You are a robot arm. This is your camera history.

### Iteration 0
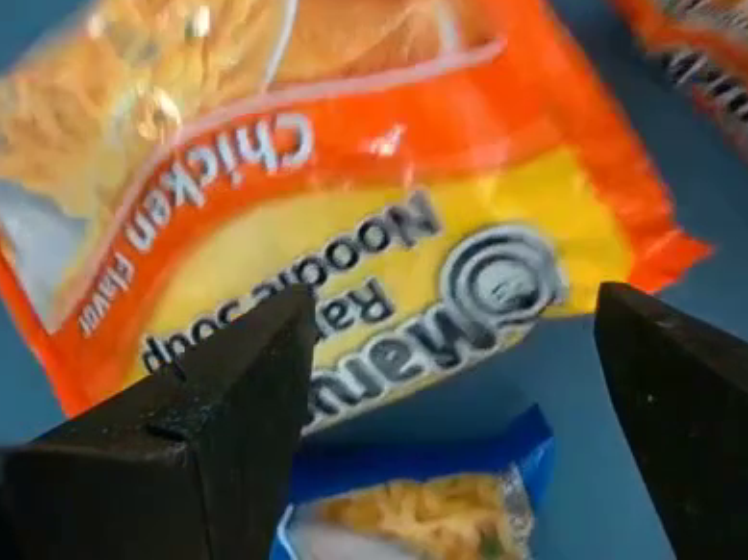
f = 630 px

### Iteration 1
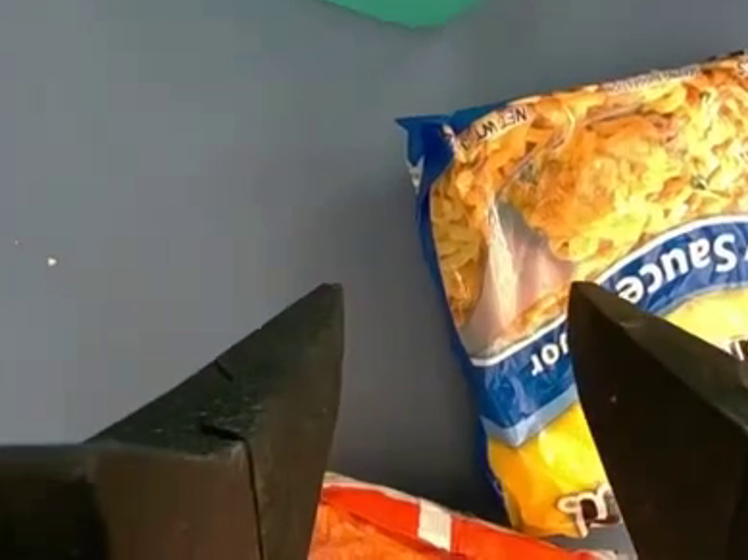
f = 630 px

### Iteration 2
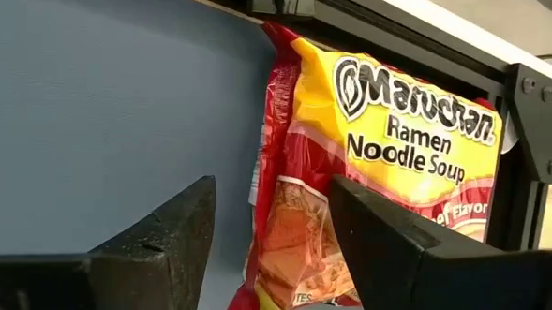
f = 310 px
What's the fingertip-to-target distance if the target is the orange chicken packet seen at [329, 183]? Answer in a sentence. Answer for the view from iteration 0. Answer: The orange chicken packet seen at [329, 183] lies roughly 1.4 inches from the fingertips.
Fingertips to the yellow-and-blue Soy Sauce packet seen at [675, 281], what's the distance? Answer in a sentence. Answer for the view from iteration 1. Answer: The straight-line distance between the gripper tips and the yellow-and-blue Soy Sauce packet seen at [675, 281] is 2.6 inches.
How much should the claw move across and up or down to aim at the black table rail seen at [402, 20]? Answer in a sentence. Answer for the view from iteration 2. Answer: Aiming the tool tip at the black table rail seen at [402, 20] without moving forward requires 2.6 inches to the right and 2.3 inches up.
